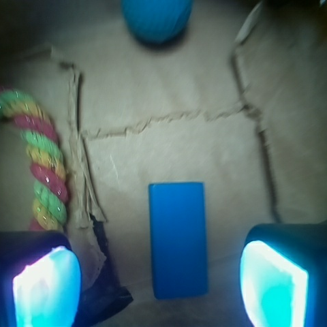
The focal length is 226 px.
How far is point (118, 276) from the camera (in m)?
0.126
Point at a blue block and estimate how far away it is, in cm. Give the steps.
Pixel: (178, 239)
Opposite edges: (176, 183), (180, 298)
Size in the image = √((180 − 176)² + (298 − 183)²) = 115 px
Physical size ≈ 6.0 cm
Depth = focal length × physical size ÷ size in the image = 226 × 6.0 ÷ 115 = 11.8 cm
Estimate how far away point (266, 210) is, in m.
0.135
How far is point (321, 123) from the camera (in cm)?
14.1
